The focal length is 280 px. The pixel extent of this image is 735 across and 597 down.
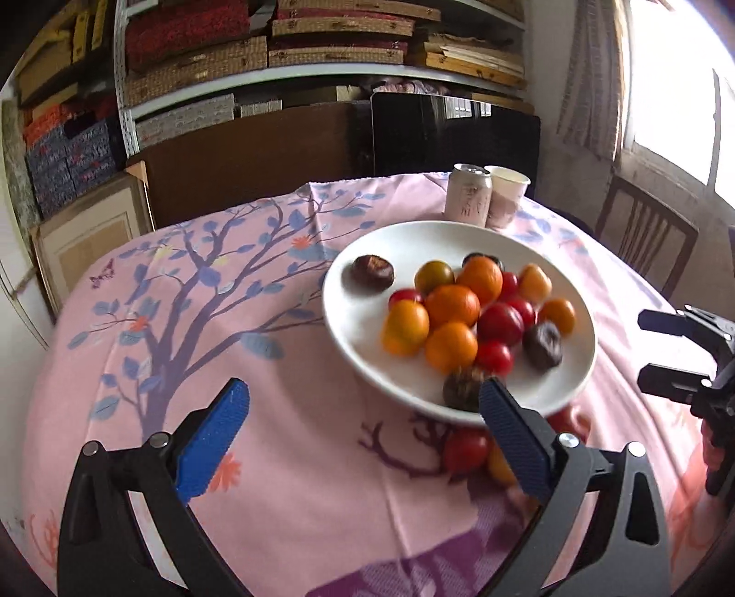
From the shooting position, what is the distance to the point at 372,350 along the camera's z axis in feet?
0.70

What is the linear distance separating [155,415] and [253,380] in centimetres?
9.5

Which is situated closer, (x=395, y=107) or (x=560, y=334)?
(x=560, y=334)

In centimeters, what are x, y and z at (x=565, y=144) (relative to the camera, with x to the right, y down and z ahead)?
(105.6, -82.5, 102.1)

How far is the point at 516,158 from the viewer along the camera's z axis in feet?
3.74

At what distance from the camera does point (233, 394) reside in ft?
0.31

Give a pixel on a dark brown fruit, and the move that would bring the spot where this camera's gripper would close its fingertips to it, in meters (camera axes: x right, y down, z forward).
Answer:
(372,272), offset (0.009, -0.062, 0.129)

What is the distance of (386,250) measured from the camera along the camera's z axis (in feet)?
0.99

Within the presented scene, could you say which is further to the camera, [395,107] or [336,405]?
[395,107]

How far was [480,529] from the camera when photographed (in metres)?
0.12

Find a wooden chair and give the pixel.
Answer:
[653,239]

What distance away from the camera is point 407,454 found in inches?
6.41

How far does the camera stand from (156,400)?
18.1 centimetres

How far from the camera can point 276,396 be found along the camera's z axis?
19.4 centimetres

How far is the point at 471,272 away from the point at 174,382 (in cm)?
27.5

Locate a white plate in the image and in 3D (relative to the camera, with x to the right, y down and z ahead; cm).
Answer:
[570, 368], at (17.0, 5.4, 18.2)

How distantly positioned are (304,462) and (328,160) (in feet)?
3.42

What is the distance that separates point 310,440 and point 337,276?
0.466ft

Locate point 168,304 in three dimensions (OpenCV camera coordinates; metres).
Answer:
(-0.221, 0.002, 0.266)
